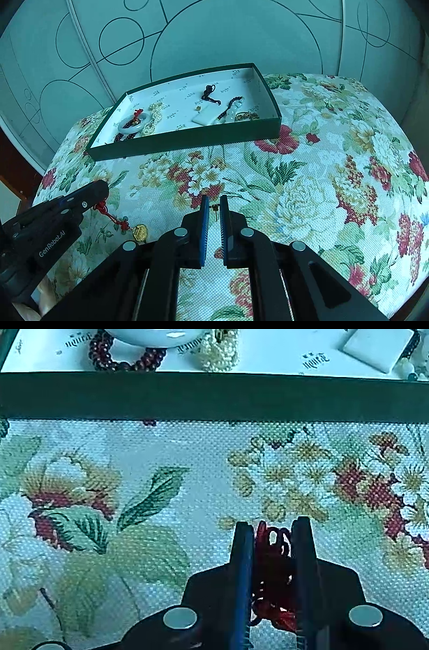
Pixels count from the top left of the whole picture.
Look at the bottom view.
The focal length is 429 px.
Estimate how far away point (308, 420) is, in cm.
23.1
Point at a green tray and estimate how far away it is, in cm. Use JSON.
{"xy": [268, 398], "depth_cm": 21.2}
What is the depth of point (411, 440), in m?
0.237
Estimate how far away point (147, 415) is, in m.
0.214
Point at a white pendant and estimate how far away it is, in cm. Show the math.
Position in the image: (377, 345)
Edges: (351, 332), (399, 351)
Span in pixels = √((399 - 351)² + (351 - 332)²) = 52 px
Actual span ≈ 3.5 cm
Distance = focal length · actual span / span in pixels = 429 · 3.5 / 52 = 28.9 cm
